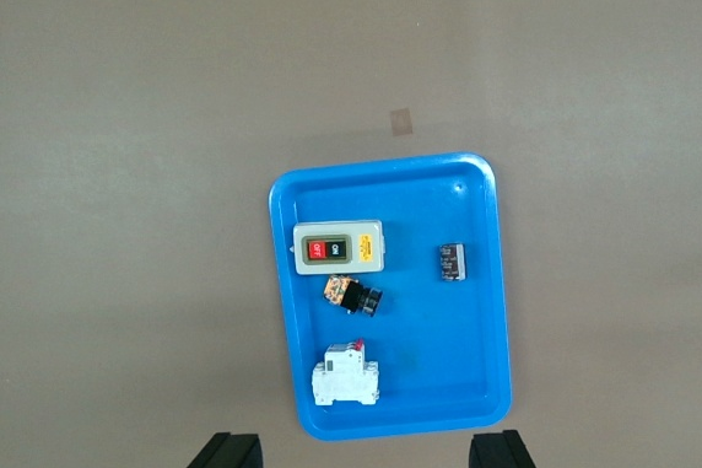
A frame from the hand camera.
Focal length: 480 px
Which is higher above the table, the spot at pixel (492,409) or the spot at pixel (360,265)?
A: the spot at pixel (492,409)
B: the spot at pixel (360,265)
B
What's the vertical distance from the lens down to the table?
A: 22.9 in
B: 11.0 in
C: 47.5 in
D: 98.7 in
A
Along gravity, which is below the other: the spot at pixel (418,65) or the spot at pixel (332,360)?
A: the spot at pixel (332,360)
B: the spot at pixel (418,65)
B
